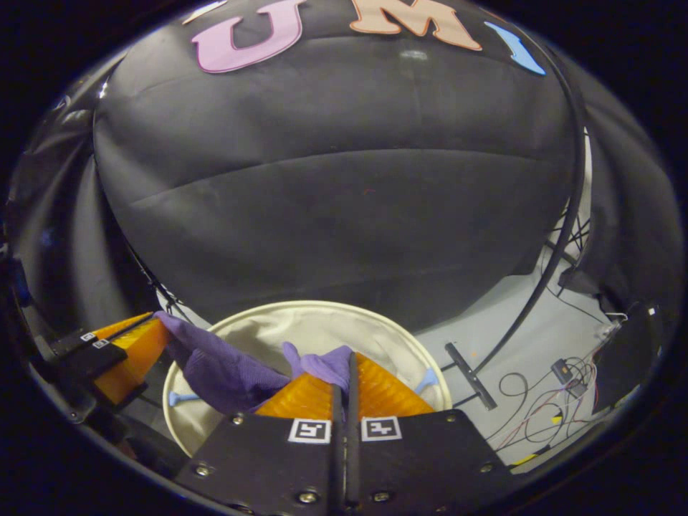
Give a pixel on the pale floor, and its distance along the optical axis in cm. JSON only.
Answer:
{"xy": [512, 301], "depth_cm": 87.6}

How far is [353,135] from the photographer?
382 mm

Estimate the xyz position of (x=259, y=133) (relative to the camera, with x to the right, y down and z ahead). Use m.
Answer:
(-0.164, -0.276, 0.362)

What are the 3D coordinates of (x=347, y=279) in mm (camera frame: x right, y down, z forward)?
(10, 64, 590)

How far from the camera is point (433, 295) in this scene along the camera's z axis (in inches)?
26.90

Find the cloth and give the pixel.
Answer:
(220,368)

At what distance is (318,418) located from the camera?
0.072 metres

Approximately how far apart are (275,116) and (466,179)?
1.410 ft

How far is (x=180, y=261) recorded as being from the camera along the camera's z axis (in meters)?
0.491

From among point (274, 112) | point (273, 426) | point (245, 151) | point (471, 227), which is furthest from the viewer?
point (471, 227)

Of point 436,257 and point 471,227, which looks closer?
point 471,227

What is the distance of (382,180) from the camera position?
43.9 centimetres

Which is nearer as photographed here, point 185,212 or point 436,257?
point 185,212

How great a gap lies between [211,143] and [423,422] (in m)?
0.537

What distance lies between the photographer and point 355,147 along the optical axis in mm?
397

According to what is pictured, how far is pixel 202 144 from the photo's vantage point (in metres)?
0.350

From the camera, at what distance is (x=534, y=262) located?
0.755m

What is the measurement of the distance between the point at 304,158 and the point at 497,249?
58.9 centimetres

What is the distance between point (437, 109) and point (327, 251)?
1.444ft

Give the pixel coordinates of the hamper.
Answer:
[312, 323]
